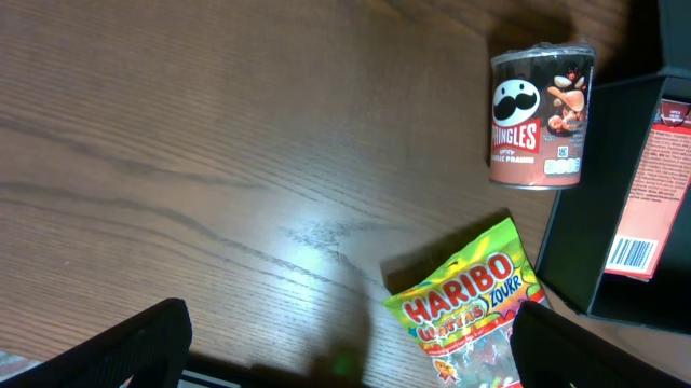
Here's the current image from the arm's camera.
whats closer to the camera the chip can at (x=543, y=74) or the Haribo bag
the chip can
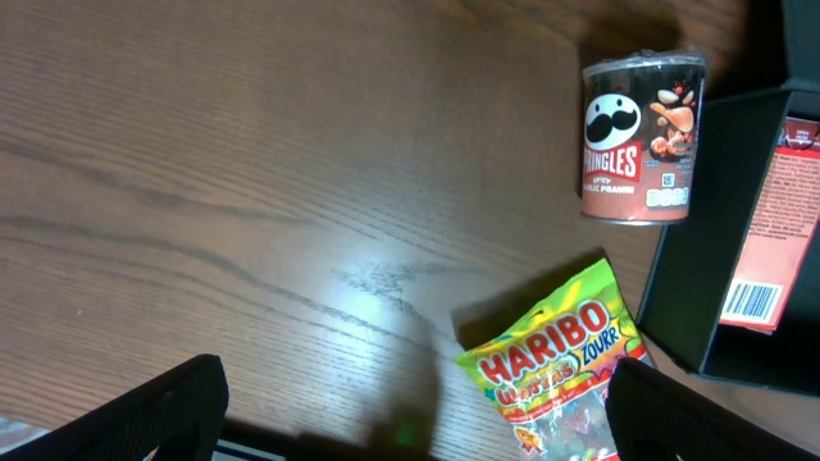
whats closer to the camera the Haribo bag or the chip can at (x=642, y=88)
the chip can
